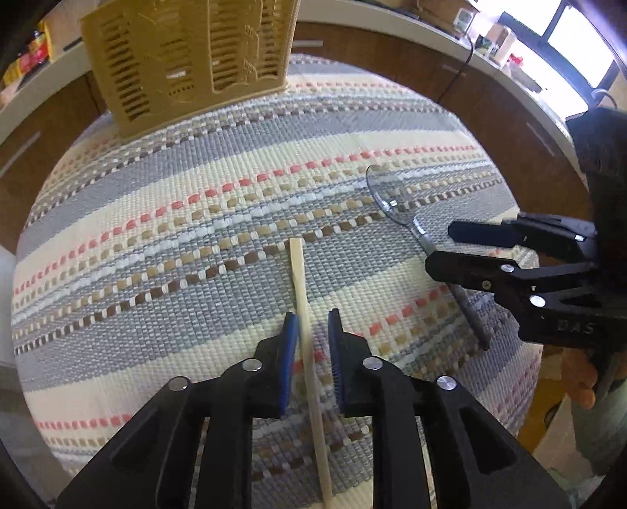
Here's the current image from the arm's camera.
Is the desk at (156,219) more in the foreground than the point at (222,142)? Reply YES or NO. YES.
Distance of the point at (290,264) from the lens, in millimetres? 149 mm, roughly.
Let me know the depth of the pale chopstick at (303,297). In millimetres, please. I'd estimate 142 mm.
